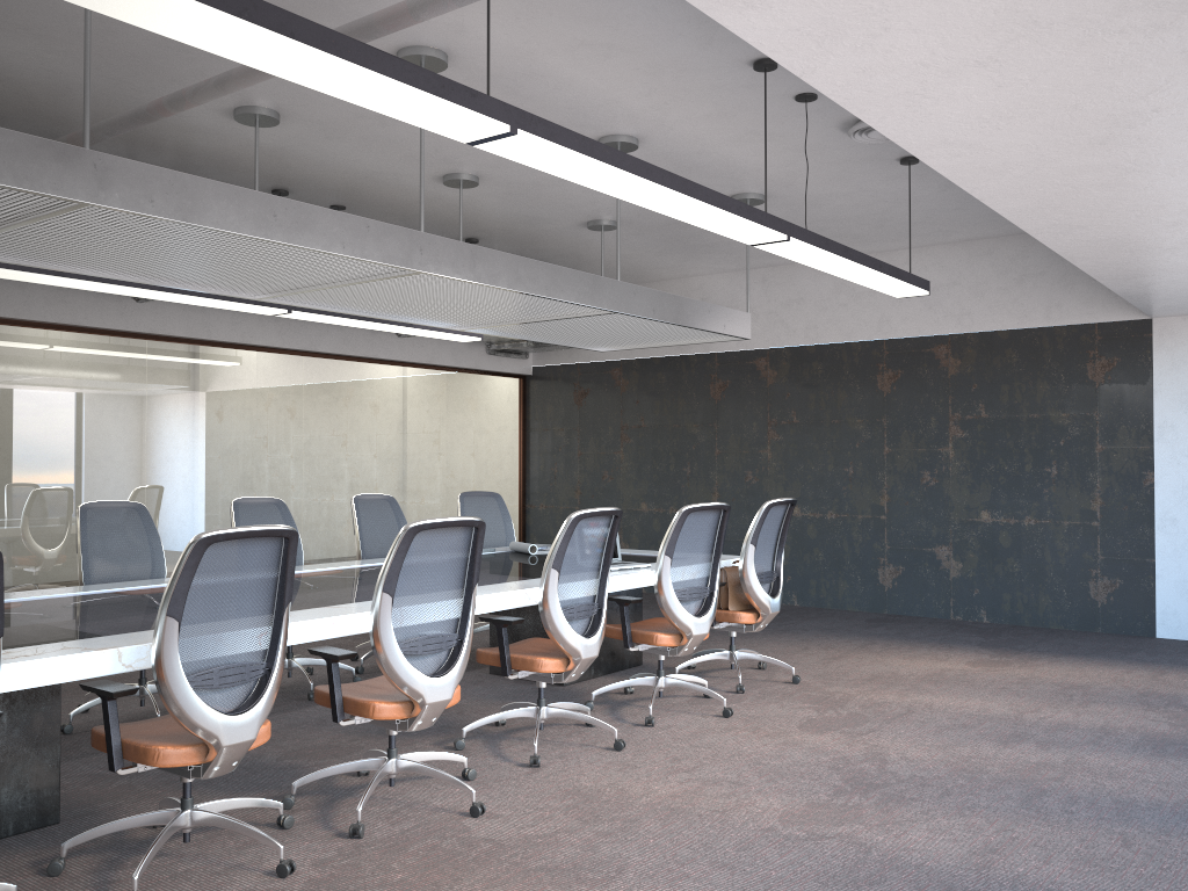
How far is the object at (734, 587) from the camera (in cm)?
651.7
